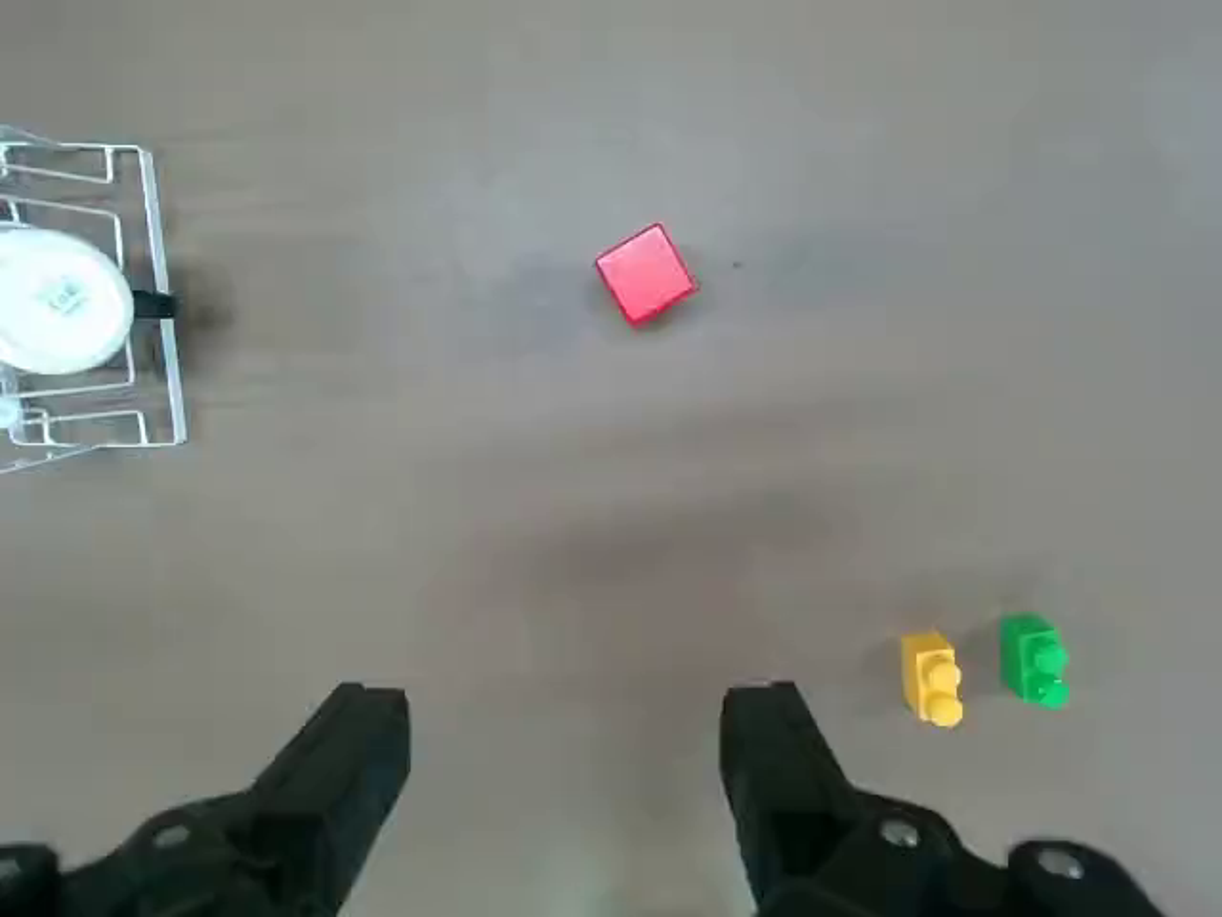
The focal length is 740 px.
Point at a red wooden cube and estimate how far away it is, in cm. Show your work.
Position in the image: (646, 276)
Edge pixels: (626, 242), (665, 307)
Size in the image = sqrt((665 - 626)^2 + (307 - 242)^2) = 76 px
Real size ≈ 4.8 cm
Depth = focal length * real size / size in the image = 740 * 4.8 / 76 = 46.7 cm
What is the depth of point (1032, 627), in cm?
61.2
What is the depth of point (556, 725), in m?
0.657
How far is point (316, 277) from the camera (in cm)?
57.7
